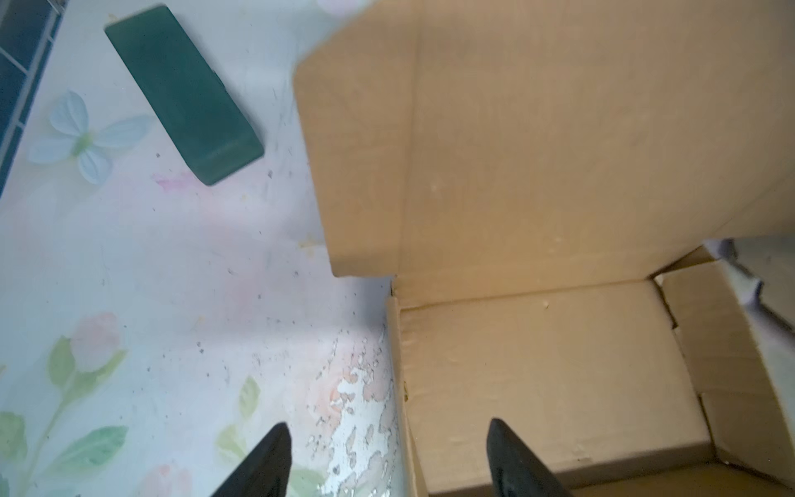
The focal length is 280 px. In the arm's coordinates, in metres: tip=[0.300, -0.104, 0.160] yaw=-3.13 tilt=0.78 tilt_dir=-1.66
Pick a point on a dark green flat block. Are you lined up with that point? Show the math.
Dark green flat block: at (184, 94)
Spot straight below the gripper: (366, 392)
Offset right in the image ≈ -0.185 m
Offset up in the image ≈ 0.262 m
Image right, in the arm's axes = (cos(yaw), sin(yaw)) = (cos(-3.13), sin(-3.13)) = (-1.000, -0.012)
Image up, in the arm's axes = (-sin(yaw), cos(yaw)) = (0.012, -1.000)
Move = offset right · image right + offset up · image up = -0.185 · (-1.000, -0.012) + 0.262 · (0.012, -1.000) = (0.188, -0.260) m
Target = tip + move = (0.300, -0.104) + (0.188, -0.260) = (0.488, -0.364) m
Length of the move = √(0.188² + (-0.260)²) = 0.321 m
Lined up (within 0.02 m)? 0.321 ≥ 0.02, so no
